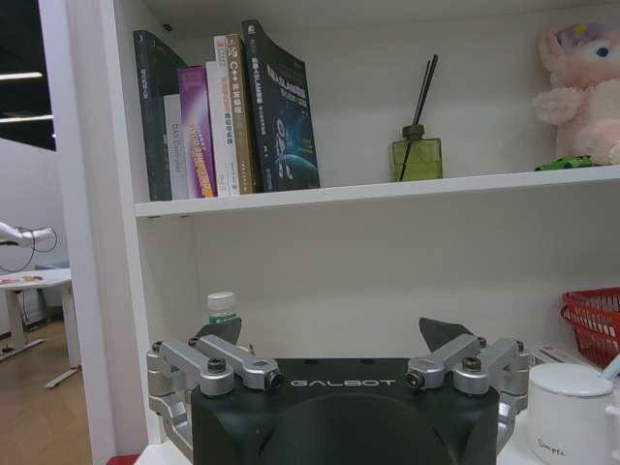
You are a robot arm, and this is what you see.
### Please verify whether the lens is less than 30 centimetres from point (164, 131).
No.

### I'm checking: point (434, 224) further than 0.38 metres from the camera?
Yes.

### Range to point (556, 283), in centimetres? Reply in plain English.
The depth of point (556, 283) is 75.8 centimetres.

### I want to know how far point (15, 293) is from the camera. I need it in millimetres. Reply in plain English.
The camera is separated from point (15, 293) by 3511 millimetres.

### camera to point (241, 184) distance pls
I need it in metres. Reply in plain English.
Point (241, 184) has a depth from the camera of 0.558 metres.

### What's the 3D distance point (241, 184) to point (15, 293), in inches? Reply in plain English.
Point (15, 293) lies at a distance from point (241, 184) of about 157.6 inches.

